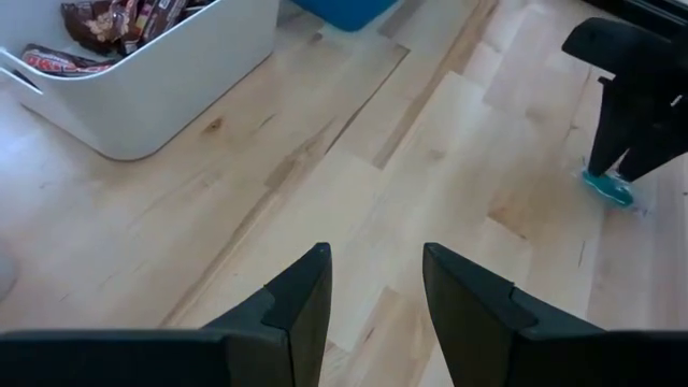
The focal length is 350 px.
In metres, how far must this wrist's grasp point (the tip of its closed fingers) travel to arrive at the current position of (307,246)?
0.13

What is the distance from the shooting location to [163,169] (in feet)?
0.80

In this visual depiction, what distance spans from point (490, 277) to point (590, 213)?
0.903 feet

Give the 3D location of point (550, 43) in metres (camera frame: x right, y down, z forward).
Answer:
(0.246, -0.185, 0.416)

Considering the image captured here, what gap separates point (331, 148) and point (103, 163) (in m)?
0.16

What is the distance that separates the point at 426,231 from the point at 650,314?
17.7 centimetres

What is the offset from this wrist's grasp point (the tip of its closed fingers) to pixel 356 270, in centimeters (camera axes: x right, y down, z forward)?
(-0.4, 3.0, 12.2)

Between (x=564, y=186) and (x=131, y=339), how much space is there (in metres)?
0.34

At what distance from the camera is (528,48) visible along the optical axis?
403mm

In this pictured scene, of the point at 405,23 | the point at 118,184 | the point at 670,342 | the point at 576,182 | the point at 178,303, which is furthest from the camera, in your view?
the point at 405,23

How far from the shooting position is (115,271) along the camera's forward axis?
205mm

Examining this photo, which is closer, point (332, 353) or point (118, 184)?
point (332, 353)

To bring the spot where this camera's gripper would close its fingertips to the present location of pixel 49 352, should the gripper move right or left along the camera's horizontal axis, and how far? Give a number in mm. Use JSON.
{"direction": "left", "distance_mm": 41}

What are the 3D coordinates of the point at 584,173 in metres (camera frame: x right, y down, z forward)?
(0.215, -0.021, 0.313)

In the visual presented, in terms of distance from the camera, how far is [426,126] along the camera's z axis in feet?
1.02

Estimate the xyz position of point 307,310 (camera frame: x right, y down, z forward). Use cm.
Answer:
(-0.8, 2.3, 7.0)

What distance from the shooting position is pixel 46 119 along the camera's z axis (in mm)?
246

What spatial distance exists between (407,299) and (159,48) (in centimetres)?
21.3

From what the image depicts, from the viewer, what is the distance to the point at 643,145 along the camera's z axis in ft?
0.94

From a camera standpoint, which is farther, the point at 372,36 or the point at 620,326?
the point at 372,36

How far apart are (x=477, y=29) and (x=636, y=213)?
25.4 cm

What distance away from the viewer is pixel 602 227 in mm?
288

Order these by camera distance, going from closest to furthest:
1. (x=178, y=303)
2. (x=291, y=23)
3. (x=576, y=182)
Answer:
(x=178, y=303)
(x=576, y=182)
(x=291, y=23)

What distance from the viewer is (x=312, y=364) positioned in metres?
0.08

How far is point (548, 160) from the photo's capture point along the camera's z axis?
315 mm

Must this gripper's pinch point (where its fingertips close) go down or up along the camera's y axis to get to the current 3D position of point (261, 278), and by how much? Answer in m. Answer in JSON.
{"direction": "down", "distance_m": 0.033}
